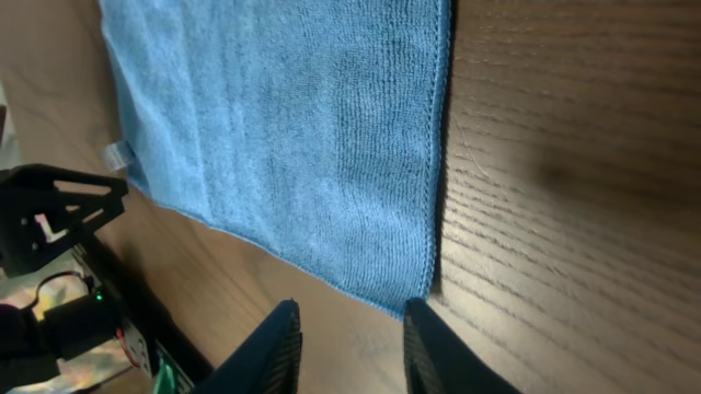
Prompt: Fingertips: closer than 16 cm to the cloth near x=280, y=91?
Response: Yes

